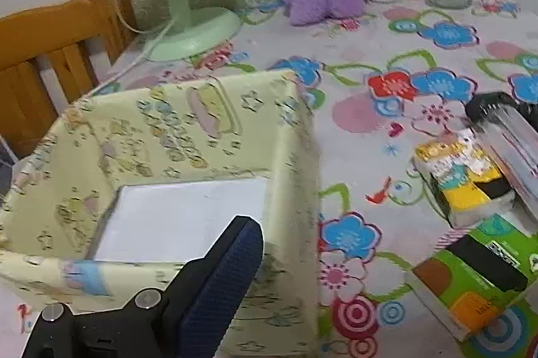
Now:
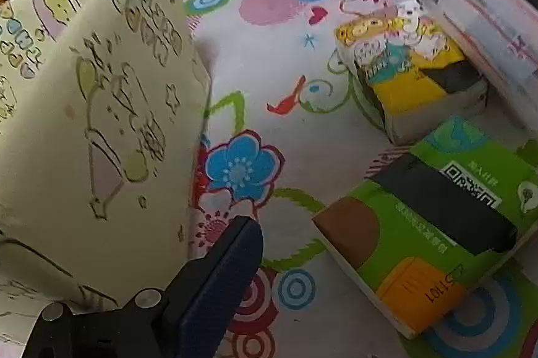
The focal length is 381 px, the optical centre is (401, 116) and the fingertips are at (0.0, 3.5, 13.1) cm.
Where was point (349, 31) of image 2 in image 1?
[425, 151]
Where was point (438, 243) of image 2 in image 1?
[483, 284]
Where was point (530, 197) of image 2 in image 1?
[537, 262]
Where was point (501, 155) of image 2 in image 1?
[521, 238]
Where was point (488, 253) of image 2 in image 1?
[511, 291]
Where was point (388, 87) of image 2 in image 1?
[453, 193]
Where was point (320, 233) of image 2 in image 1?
[415, 278]
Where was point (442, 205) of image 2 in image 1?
[486, 264]
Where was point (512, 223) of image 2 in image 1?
[525, 276]
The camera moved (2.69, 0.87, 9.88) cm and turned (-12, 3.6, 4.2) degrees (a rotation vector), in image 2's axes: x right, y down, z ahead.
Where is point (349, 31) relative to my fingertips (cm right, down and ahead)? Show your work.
Same point in image 1: (425, 151)
Lens distortion: small
With the camera's turn undone = (425, 151) rotated by (12, -3.6, -4.2) degrees = (401, 70)
Disparity in x = 401 − 349 = 52 px
Pixels from centre = 401 − 401 = 0 px
Depth = (focal length × move right − pixels from centre × move ahead) / disparity = (381 × 2.69 − 0 × 9.88) / 52 = (1024.89 − 0) / 52 = 1024.89 / 52 = 19.7 cm
Right of the camera ≈ -2.8 cm
Down from the camera ≈ -4.5 cm
From the fingertips = (right, down, depth) − fingertips = (-2.8, -4.5, 19.7) − (0.0, 3.5, 13.1) = (-2.8, -8.0, 6.6) cm
Would the fingertips close on that exact spot? no
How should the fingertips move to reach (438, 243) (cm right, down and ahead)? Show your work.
Same point in image 1: (483, 284)
Lens distortion: too large to triangulate
Estimated depth ≈ 11.5 cm
Right of the camera ≈ 1.1 cm
Down from the camera ≈ 4.0 cm
From the fingertips = (right, down, depth) − fingertips = (1.1, 4.0, 11.5) − (0.0, 3.5, 13.1) = (1.1, 0.5, -1.6) cm
Would the fingertips close on that exact spot? yes
